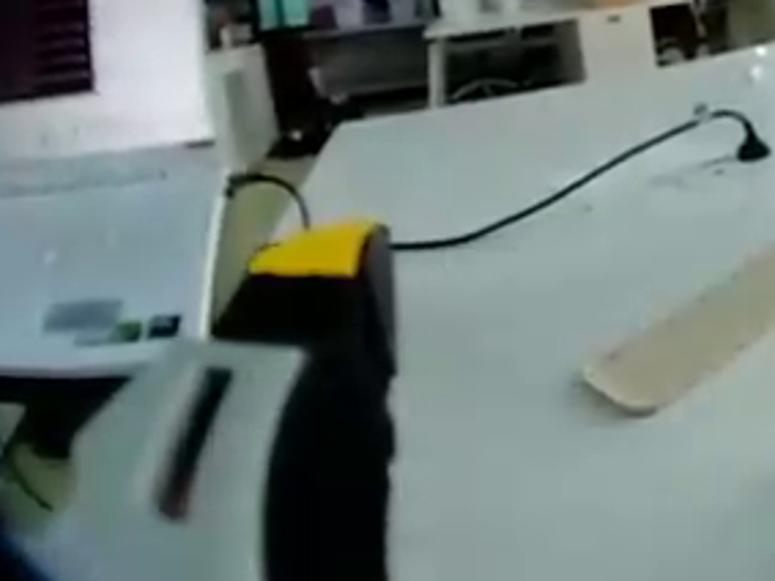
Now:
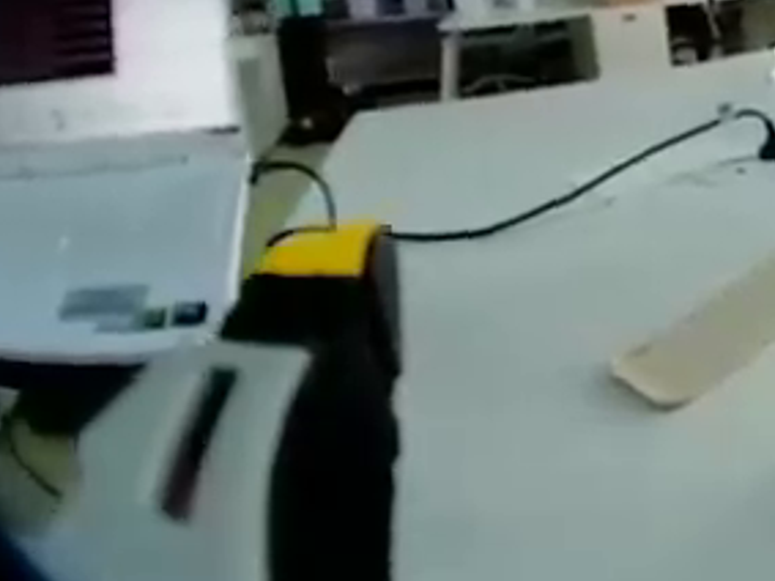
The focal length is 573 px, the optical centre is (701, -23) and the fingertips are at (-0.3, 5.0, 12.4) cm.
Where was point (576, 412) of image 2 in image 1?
[557, 417]
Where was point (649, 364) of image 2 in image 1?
[619, 370]
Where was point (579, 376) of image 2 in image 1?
[559, 381]
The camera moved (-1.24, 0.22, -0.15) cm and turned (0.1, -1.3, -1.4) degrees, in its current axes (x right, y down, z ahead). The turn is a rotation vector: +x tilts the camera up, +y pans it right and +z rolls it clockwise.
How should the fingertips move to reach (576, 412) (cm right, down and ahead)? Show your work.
Same point in image 1: (557, 417)
Lens distortion: too large to triangulate
Depth by eye ≈ 23.1 cm
Right of the camera ≈ -6.5 cm
Down from the camera ≈ 22.7 cm
From the fingertips = (right, down, depth) - fingertips = (-6.5, 22.7, 23.1) - (-0.3, 5.0, 12.4) = (-6.2, 17.7, 10.7) cm
Between the fingers? no
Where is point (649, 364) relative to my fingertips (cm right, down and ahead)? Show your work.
Same point in image 1: (619, 370)
Lens distortion: too large to triangulate
Depth by eye ≈ 27.4 cm
Right of the camera ≈ -3.0 cm
Down from the camera ≈ 22.2 cm
From the fingertips = (right, down, depth) - fingertips = (-3.0, 22.2, 27.4) - (-0.3, 5.0, 12.4) = (-2.7, 17.2, 15.0) cm
Between the fingers? no
